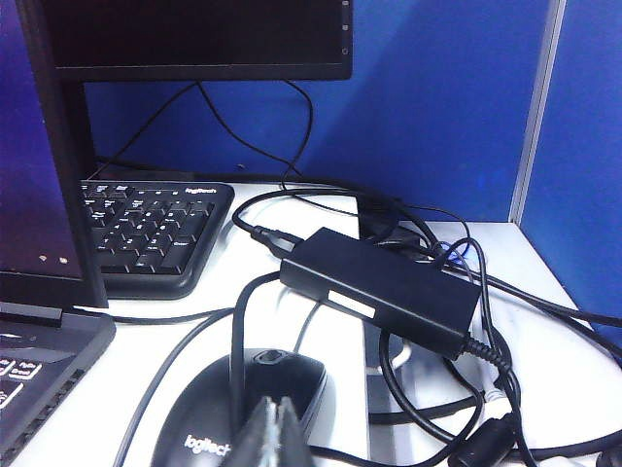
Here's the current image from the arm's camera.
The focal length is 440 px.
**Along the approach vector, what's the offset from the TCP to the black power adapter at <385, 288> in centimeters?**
17.3 cm or so.

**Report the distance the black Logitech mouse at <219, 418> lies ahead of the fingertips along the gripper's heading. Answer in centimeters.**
5.3 cm forward.

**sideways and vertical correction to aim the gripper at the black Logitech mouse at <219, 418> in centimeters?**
Correction is 3.2 cm to the left and 7.9 cm down.

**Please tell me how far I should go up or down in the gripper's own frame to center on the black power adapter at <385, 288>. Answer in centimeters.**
The TCP, moving up or down in the end effector's frame to center on the black power adapter at <385, 288>, needs to go 10.6 cm down.

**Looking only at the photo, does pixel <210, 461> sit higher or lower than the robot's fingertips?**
In the photo, pixel <210, 461> appears lower than the robot's fingertips.

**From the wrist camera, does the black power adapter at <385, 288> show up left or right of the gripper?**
Right, that's it.

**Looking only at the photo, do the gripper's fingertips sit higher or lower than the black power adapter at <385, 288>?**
The gripper's fingertips are lower in the photo.

